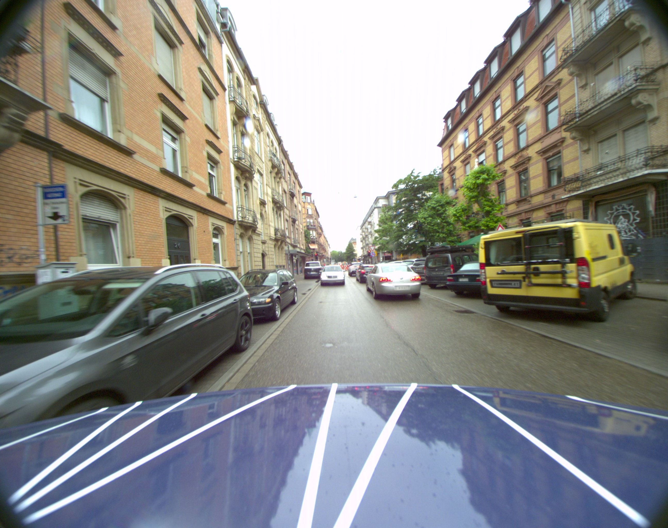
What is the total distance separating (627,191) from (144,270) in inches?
804

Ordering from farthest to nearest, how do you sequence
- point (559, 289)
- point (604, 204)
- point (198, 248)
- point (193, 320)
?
point (604, 204)
point (198, 248)
point (559, 289)
point (193, 320)

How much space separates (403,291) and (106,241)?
922 cm

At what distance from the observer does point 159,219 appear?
25.6 feet

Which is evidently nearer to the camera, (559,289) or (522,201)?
(559,289)

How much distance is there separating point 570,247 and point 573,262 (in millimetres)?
302

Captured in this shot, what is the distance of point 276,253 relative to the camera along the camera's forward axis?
22.9m

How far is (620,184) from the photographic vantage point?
417 inches

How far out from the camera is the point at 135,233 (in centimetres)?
682

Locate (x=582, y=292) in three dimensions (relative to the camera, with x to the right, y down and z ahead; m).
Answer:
(4.82, 0.50, 4.57)

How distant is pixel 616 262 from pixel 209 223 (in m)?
13.7

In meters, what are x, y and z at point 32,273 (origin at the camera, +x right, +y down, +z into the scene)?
(-5.64, 0.13, 4.38)

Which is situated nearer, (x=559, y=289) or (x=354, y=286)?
(x=559, y=289)

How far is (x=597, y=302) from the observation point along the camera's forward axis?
4630 millimetres

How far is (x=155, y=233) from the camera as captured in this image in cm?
754

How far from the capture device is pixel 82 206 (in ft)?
18.5

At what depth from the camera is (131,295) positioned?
7.99 ft

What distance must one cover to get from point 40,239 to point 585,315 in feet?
34.7

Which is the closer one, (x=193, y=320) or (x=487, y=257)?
(x=193, y=320)

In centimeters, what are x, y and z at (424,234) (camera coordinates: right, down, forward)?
(1103, -395, 2893)

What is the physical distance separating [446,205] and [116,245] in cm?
2583

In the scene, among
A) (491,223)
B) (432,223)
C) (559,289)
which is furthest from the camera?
(432,223)

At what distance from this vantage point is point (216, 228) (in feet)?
37.8
